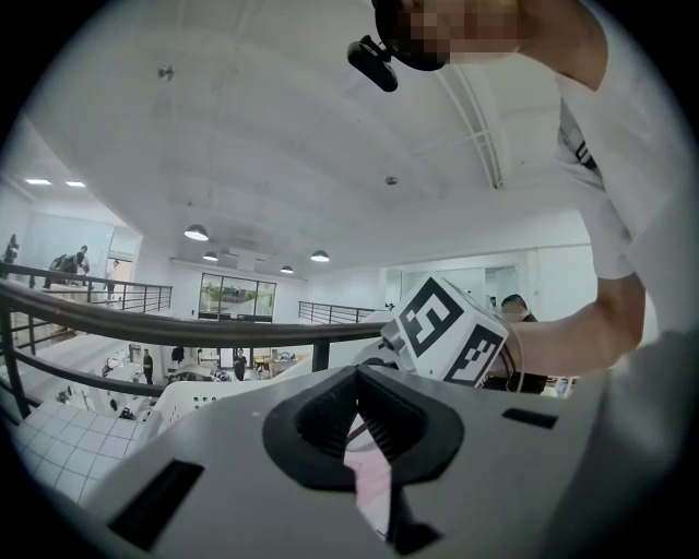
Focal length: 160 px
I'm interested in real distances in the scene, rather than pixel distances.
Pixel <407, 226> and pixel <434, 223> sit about 0.63 m from each other.
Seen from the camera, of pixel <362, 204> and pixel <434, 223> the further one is pixel <362, 204>.
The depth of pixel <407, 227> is 3.64 m.
